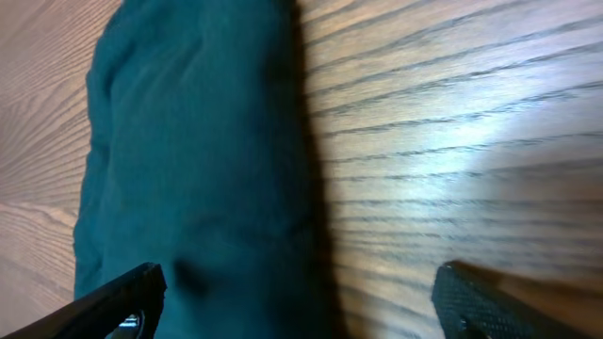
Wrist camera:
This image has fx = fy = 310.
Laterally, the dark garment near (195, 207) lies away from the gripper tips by 4.2 cm left.
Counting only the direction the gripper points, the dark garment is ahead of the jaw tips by 3.3 cm.
